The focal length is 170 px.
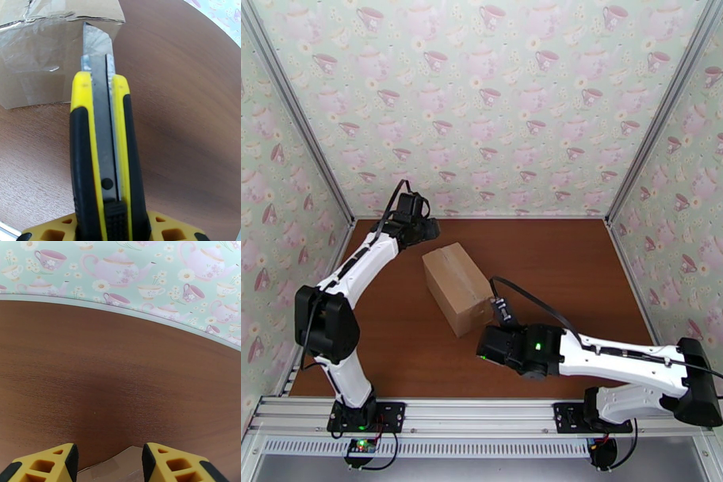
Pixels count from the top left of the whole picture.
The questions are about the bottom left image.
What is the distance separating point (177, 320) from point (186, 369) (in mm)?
152

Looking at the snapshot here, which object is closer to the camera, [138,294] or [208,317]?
[138,294]

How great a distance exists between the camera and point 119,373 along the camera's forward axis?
1.064 feet

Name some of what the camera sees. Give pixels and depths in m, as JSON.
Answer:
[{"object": "box", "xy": [120, 468], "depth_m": 0.261}]

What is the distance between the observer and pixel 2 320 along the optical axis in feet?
0.939

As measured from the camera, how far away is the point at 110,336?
0.346m

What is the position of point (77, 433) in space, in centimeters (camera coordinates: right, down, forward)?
(-7.4, 12.4, 26.3)

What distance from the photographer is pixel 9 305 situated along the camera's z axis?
30.1 centimetres

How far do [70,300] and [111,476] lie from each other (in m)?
0.385

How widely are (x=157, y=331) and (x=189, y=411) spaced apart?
0.202m

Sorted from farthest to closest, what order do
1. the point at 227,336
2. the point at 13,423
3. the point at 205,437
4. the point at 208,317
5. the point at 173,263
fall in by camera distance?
the point at 227,336, the point at 208,317, the point at 205,437, the point at 173,263, the point at 13,423

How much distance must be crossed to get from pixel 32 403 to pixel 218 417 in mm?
439

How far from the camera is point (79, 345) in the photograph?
320 mm

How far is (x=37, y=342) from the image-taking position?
0.296m

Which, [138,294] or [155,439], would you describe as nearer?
[155,439]

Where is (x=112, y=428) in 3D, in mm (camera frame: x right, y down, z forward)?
(-13, 120, 284)

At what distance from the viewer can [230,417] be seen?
0.379 metres

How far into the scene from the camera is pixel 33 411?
25.3cm
